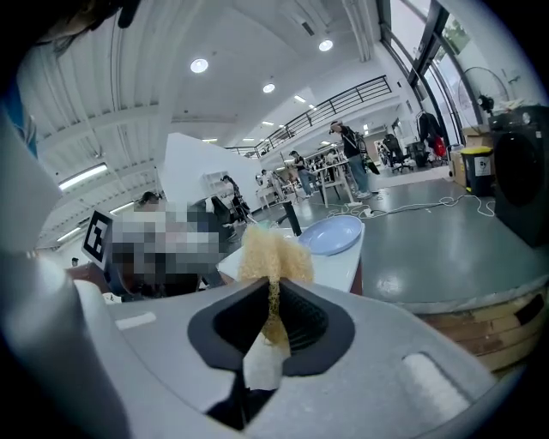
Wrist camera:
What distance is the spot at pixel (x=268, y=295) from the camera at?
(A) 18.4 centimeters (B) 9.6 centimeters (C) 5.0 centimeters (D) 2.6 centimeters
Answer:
B
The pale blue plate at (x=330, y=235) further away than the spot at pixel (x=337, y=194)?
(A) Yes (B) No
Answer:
B
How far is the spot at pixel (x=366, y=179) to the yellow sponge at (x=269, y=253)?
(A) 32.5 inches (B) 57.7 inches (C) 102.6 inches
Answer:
C
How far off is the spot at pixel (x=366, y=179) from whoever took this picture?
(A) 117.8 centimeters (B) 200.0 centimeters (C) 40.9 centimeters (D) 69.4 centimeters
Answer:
B
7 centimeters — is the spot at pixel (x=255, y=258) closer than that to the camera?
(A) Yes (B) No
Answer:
B
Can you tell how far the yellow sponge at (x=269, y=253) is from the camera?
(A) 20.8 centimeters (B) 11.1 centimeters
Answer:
B
